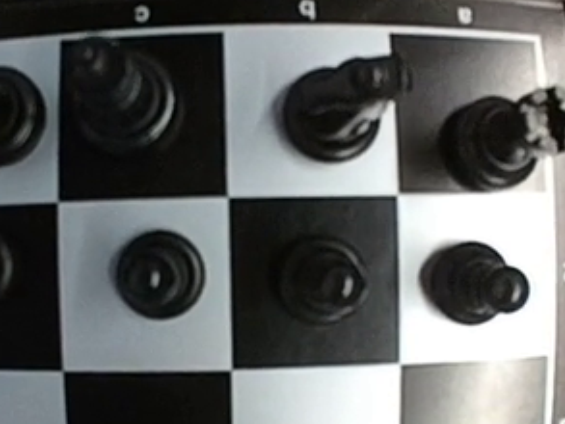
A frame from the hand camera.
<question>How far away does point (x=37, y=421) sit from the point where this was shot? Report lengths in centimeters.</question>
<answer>11.2 centimeters</answer>
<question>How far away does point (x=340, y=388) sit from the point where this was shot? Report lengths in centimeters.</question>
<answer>11.7 centimeters</answer>
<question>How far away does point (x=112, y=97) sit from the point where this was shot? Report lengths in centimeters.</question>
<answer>9.0 centimeters</answer>
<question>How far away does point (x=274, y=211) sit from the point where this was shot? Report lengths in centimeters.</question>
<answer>11.8 centimeters</answer>
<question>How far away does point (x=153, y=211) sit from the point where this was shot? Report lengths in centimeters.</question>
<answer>11.7 centimeters</answer>
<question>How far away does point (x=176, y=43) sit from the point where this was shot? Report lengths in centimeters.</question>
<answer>11.9 centimeters</answer>
